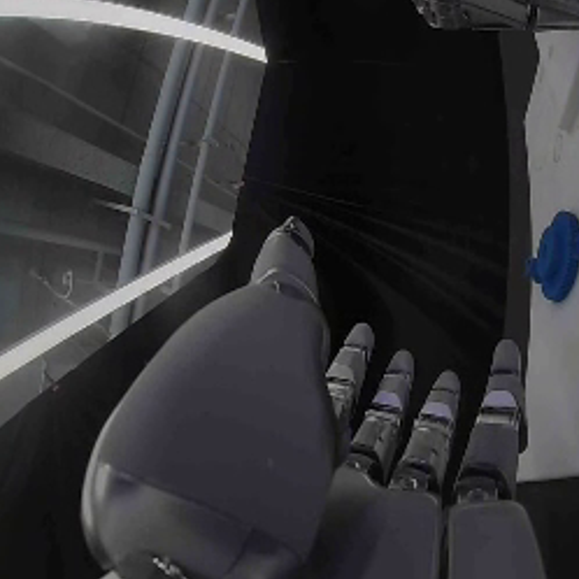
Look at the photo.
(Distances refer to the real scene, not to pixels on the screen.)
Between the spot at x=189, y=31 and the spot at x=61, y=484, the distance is 2.05 m.
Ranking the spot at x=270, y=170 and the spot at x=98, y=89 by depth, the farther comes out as the spot at x=98, y=89.
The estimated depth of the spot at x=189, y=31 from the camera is 1.71 m.
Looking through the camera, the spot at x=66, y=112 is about 1.82 m away.
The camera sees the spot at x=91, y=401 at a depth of 0.80 m.
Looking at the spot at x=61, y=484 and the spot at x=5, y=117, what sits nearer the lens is the spot at x=61, y=484.
